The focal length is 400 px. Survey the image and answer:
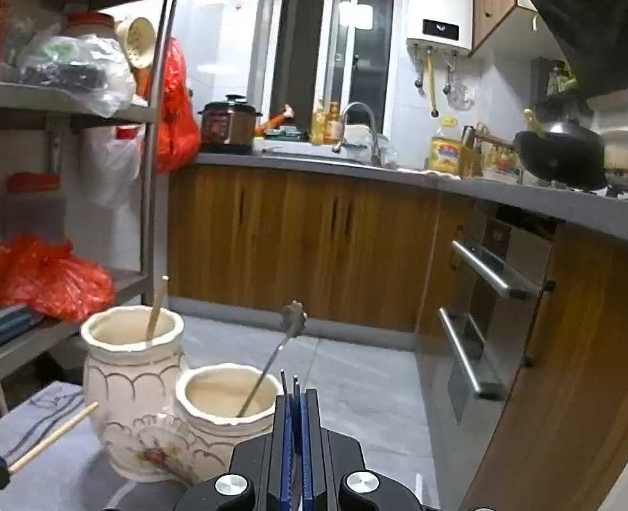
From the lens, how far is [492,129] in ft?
5.826

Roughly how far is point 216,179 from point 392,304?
37.37 inches

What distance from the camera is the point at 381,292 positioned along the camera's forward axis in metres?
1.708

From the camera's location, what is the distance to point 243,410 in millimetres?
292

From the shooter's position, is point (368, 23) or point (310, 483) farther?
point (368, 23)

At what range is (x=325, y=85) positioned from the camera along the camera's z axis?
2210 mm

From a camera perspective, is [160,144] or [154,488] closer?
[154,488]

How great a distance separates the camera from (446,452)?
0.893m

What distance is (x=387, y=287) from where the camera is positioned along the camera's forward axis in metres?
1.700

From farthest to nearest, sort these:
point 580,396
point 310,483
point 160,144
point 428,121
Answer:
1. point 428,121
2. point 160,144
3. point 580,396
4. point 310,483

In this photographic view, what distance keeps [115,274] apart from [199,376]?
0.771 metres

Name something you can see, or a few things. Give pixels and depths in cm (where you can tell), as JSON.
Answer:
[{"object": "low pot", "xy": [219, 418], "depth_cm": 23.7}, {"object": "fork tines", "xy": [290, 382]}]

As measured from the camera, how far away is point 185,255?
5.892 feet

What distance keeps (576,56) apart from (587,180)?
0.571 metres

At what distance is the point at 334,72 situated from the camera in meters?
2.191

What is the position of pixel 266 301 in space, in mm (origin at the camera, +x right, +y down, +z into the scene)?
(-215, 209, 1788)

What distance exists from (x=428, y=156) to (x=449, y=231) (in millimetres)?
820

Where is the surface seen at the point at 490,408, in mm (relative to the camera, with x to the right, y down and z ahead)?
(356, 291, 686)
